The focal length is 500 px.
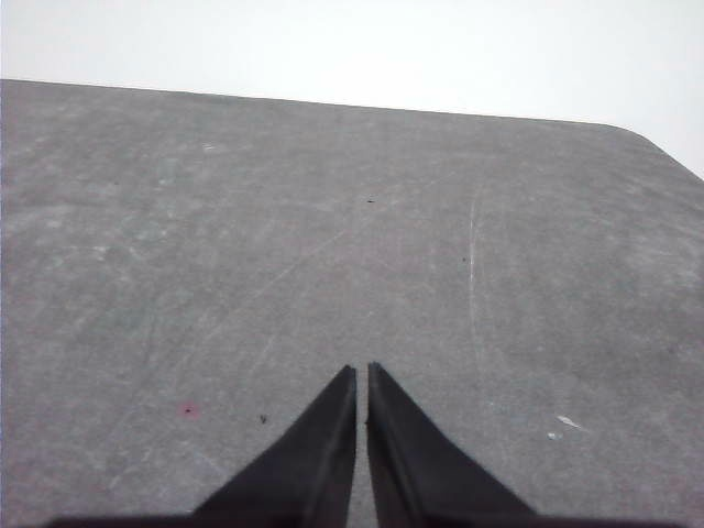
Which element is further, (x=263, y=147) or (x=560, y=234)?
(x=263, y=147)

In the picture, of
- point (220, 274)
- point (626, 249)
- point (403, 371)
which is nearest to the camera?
point (403, 371)

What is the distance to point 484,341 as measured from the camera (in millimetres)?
310

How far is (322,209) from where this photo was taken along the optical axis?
43.7 centimetres

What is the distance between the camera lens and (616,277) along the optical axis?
0.383 meters

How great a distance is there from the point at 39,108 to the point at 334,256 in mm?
458

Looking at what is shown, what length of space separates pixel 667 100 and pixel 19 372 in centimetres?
77.5

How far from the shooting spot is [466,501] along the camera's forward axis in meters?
0.069

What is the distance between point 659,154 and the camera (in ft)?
2.068

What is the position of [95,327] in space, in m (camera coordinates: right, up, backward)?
(-0.156, -0.038, -0.293)

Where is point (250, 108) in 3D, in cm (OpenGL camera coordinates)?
(-14.6, 20.2, -65.4)

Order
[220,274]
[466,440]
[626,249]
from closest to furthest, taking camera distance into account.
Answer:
[466,440] → [220,274] → [626,249]

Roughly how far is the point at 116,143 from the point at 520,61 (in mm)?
504

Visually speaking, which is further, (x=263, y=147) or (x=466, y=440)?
(x=263, y=147)

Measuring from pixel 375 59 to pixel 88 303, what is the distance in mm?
494

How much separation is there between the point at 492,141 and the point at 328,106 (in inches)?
9.02

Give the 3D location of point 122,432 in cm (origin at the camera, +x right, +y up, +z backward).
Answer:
(-11.3, -8.0, -23.6)

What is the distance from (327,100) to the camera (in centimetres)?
69.2

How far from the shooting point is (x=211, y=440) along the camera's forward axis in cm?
23.7

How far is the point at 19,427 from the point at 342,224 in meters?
0.258

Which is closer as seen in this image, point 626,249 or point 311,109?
point 626,249

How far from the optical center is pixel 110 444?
0.230 meters

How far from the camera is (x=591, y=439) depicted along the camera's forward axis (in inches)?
10.04
